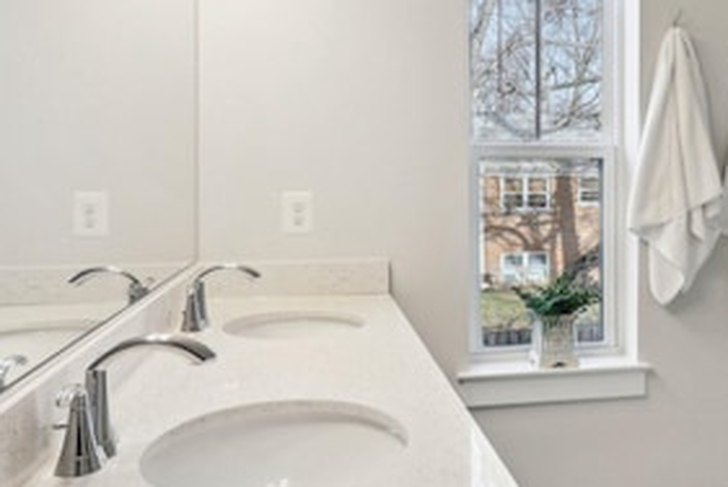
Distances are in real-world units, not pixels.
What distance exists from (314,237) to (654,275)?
1077mm

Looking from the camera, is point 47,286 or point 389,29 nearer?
point 47,286

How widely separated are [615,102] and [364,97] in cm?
85

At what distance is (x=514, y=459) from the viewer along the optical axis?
250 cm

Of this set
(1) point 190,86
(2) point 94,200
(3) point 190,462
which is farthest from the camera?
(1) point 190,86

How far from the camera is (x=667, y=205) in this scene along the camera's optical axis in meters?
2.32

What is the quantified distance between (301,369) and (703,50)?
1725 millimetres

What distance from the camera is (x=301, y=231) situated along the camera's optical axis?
2404 mm

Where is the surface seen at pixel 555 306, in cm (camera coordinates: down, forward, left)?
(20, 244, -61)

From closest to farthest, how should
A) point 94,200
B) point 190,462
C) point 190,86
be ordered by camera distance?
point 190,462, point 94,200, point 190,86

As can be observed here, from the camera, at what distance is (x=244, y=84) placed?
237cm

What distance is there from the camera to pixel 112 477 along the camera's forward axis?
105 centimetres

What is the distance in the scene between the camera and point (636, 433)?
249 cm

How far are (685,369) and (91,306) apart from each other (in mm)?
1843

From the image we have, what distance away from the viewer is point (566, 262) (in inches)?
102

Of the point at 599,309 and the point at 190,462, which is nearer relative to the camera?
the point at 190,462

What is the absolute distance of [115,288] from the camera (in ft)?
5.21

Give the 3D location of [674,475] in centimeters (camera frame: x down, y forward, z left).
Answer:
(77, 250, -102)

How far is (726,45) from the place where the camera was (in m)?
2.39

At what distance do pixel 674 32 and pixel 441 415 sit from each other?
1698 mm

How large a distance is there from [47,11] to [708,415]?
2215 mm

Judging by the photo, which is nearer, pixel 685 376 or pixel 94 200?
pixel 94 200

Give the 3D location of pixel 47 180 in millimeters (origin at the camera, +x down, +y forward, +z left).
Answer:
(-100, 1301, 455)
